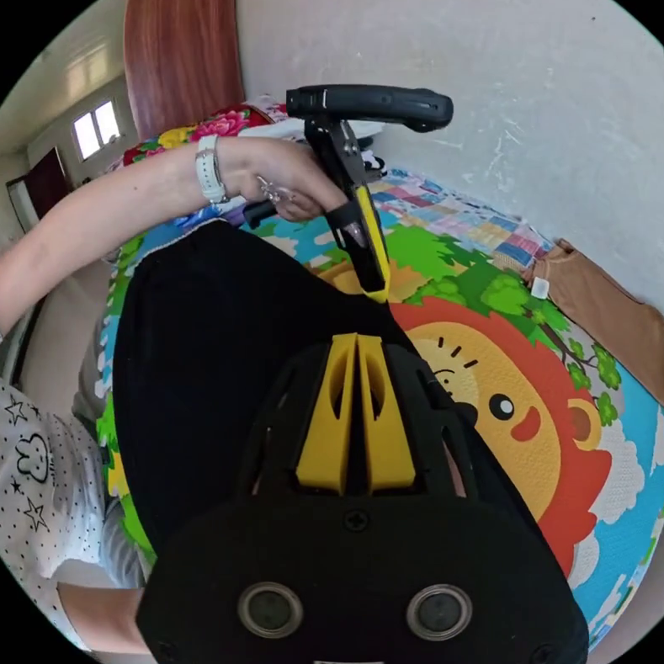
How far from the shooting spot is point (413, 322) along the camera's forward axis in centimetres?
33.6

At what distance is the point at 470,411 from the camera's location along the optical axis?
0.778 ft

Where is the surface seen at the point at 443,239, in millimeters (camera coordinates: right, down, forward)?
(261, -222, 499)

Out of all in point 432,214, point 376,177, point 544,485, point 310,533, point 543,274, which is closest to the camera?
point 310,533

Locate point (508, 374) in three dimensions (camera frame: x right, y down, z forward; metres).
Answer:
(0.237, 0.057, 0.260)

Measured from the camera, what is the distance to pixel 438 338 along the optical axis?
1.023ft

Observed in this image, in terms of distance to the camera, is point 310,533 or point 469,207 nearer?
point 310,533

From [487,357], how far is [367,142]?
899 millimetres

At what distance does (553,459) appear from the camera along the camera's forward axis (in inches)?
6.92

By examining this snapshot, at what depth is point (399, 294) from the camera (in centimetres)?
37.9

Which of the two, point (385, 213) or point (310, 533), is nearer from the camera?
point (310, 533)

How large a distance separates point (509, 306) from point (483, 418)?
0.23 metres

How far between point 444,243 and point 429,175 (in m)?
0.49

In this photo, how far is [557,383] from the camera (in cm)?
23.6

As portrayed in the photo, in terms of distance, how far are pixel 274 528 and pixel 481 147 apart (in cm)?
92.9

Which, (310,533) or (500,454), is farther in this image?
(500,454)

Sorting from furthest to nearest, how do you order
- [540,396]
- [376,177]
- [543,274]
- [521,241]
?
[376,177] → [521,241] → [543,274] → [540,396]

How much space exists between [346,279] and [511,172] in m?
0.66

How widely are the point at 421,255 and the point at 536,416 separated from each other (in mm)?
363

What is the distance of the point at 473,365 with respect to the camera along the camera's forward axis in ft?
0.91

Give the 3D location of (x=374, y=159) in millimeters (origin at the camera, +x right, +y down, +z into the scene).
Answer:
(147, -668, 770)

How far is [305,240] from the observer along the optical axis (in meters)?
0.54

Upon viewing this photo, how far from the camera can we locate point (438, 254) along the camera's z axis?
45.2cm
